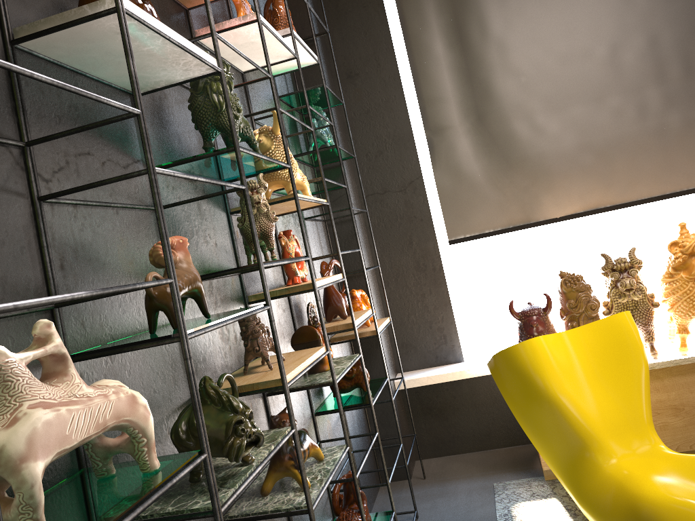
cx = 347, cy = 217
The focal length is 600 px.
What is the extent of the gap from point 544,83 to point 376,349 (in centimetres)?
195

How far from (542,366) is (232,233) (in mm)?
1297

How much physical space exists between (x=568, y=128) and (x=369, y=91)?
1.28 meters

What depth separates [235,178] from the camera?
2.18 metres

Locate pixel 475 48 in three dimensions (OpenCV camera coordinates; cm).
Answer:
(81, -107, 381)

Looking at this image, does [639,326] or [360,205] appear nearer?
[639,326]

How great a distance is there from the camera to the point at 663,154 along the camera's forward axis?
359cm

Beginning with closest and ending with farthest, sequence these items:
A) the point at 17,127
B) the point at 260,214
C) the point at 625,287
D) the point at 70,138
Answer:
1. the point at 17,127
2. the point at 70,138
3. the point at 260,214
4. the point at 625,287

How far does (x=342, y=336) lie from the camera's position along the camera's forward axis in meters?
3.14

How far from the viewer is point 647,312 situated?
3037 mm

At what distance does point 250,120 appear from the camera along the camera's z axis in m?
2.71

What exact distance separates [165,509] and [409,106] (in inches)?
133

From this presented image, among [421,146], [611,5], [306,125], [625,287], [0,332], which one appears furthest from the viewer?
[421,146]

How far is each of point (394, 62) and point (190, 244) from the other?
2.47 metres

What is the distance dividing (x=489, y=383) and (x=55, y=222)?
10.1ft

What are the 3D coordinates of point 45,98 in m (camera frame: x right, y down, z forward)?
(-0.67, -0.26, 1.34)

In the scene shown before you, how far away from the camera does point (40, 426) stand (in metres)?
0.84

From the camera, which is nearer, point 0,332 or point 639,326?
point 0,332

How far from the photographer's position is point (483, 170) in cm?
380

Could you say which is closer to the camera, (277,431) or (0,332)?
(0,332)

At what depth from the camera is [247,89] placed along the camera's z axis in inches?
107

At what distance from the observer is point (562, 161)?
3686 mm

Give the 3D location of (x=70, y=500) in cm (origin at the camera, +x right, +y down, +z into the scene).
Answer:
(-46, 47, 99)
